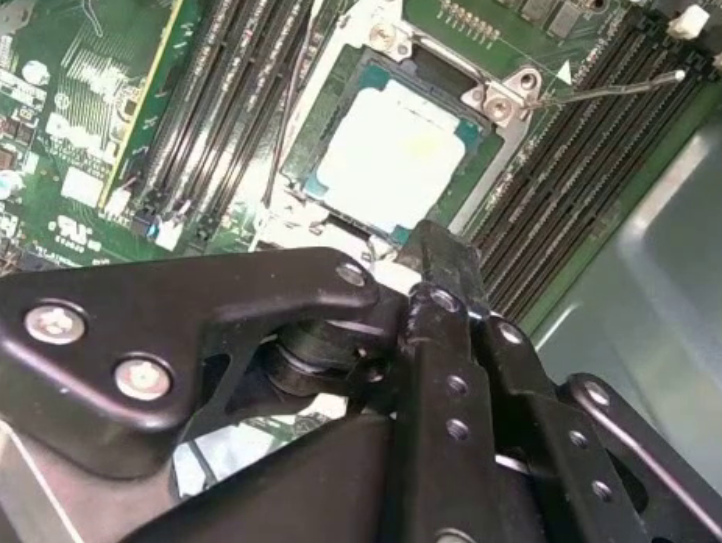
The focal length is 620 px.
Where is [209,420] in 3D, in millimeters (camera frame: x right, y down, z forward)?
(-25, 25, 103)

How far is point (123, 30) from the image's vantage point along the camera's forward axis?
0.704ft

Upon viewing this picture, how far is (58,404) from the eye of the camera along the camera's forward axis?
0.066 meters

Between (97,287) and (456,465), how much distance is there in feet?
0.169

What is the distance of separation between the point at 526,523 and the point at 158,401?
51mm

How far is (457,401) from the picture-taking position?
0.090m

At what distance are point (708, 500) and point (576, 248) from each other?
148 millimetres

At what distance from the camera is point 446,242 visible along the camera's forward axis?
0.161 meters

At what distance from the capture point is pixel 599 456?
0.094 meters

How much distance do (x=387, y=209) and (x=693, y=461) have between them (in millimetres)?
130

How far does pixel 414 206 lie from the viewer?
0.229m

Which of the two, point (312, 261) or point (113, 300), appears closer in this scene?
point (113, 300)

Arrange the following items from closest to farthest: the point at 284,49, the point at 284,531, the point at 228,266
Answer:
the point at 284,531, the point at 228,266, the point at 284,49

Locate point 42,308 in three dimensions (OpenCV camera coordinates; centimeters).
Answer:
(-3.7, 0.4, 7.4)

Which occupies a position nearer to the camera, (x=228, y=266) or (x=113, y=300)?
(x=113, y=300)

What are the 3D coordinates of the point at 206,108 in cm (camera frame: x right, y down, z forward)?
(-5.4, -5.7, 22.2)

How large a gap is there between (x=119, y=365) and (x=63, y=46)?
18.6 centimetres

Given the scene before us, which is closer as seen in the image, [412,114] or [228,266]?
[228,266]

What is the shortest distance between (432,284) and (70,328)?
0.077m

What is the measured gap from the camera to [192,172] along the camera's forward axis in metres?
0.232

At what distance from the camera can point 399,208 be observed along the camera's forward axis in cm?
23.0

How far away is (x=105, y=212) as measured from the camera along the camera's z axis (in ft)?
0.804

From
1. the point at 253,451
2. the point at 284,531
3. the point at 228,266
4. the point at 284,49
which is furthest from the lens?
the point at 253,451
